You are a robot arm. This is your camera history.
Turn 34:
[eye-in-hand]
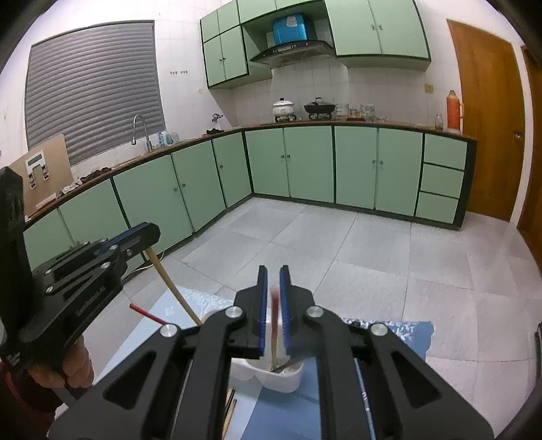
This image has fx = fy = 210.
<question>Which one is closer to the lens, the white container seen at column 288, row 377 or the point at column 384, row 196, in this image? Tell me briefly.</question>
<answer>The white container seen at column 288, row 377, I think.</answer>
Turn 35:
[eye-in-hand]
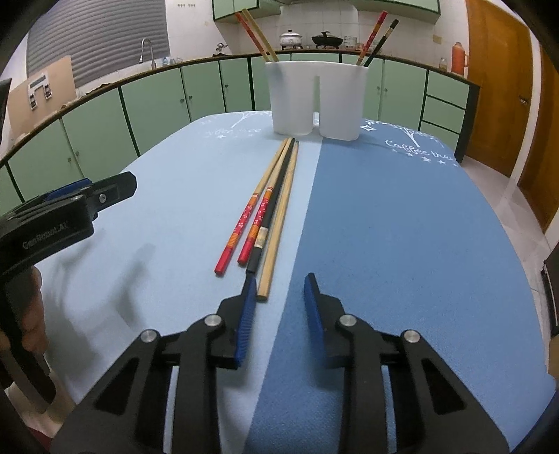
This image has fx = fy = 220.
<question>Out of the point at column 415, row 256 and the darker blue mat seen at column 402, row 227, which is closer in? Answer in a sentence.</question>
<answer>The nearer one is the point at column 415, row 256.</answer>
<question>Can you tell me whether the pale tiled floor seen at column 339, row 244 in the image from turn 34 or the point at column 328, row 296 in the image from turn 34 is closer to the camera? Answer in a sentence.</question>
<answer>The point at column 328, row 296 in the image from turn 34 is nearer.</answer>
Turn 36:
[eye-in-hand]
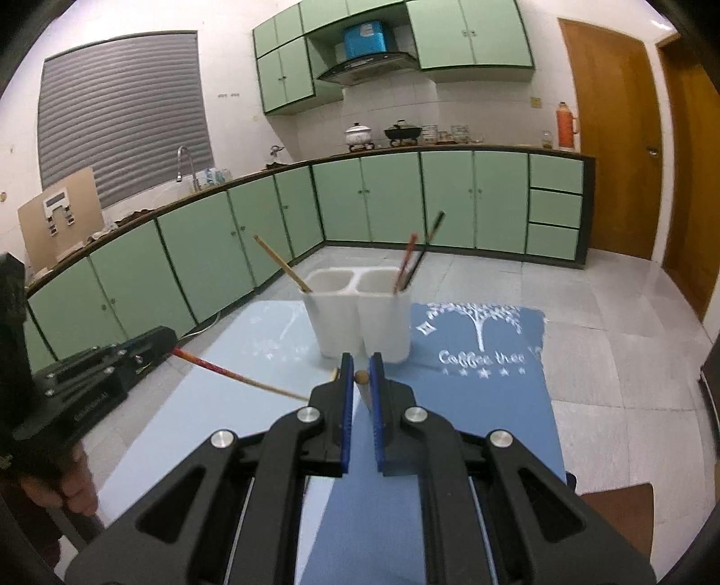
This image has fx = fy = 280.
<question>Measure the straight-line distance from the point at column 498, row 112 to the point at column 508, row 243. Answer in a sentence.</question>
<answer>I'd say 1.1 m.</answer>
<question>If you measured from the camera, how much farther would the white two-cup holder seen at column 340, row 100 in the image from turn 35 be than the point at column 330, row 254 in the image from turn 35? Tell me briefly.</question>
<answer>Approximately 0.1 m.</answer>
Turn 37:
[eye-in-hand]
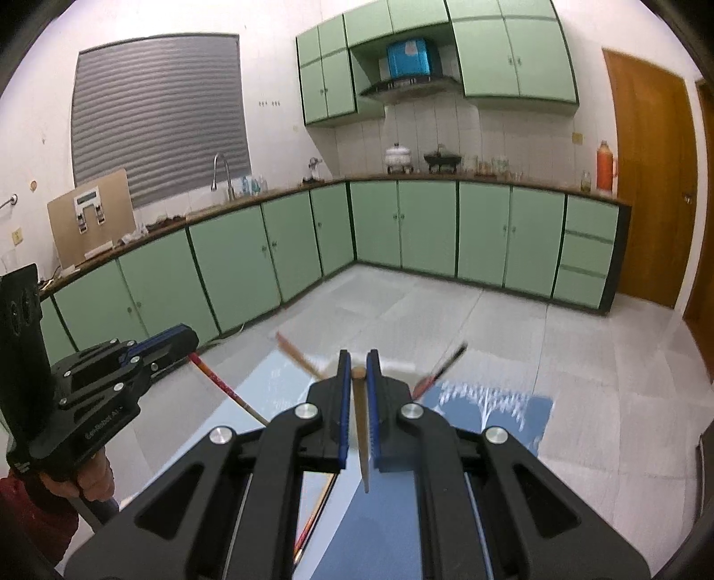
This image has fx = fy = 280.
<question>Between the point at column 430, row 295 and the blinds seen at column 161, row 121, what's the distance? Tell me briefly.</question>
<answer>Around 2.3 m, point to point.</answer>
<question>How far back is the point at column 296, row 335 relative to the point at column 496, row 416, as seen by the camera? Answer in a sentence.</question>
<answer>I'd say 1.2 m.</answer>
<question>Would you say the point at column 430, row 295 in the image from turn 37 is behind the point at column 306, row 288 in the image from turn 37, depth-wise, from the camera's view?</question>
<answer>nope</answer>
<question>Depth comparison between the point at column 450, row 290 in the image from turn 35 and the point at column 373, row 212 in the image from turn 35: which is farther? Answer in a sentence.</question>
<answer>The point at column 373, row 212 in the image from turn 35 is the farther one.</answer>
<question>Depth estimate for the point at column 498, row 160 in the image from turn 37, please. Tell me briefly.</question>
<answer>1.5 m.</answer>
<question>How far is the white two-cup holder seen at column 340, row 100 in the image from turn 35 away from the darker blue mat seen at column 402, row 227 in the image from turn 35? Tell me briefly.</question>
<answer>Roughly 0.2 m.</answer>
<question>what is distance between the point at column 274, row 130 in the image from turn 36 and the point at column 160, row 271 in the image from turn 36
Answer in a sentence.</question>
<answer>I get 1.9 m.</answer>
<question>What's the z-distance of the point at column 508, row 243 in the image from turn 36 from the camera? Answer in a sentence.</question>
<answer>The camera is 1.7 m from the point at column 508, row 243 in the image from turn 36.</answer>
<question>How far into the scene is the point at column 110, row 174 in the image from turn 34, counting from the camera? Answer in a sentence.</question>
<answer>The camera is 1.0 m from the point at column 110, row 174 in the image from turn 34.</answer>
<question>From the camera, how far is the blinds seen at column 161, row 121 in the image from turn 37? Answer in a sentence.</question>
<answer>It's about 1.3 m away.</answer>
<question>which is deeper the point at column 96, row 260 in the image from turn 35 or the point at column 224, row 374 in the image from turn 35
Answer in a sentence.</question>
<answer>The farther one is the point at column 96, row 260 in the image from turn 35.</answer>
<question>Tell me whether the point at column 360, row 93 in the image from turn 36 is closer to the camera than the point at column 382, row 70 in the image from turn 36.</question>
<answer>nope</answer>
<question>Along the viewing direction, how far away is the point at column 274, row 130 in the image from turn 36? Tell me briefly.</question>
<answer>Around 2.3 m.</answer>
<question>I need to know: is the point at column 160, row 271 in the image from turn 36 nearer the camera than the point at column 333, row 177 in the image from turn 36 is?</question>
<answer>yep</answer>
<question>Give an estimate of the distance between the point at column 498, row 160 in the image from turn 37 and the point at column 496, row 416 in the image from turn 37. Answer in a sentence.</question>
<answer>They're about 1.6 m apart.</answer>
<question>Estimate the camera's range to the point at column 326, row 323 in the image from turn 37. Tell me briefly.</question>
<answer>Close to 1.7 m.</answer>
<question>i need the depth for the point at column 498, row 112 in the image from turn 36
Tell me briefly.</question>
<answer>Maybe 1.6 m.</answer>
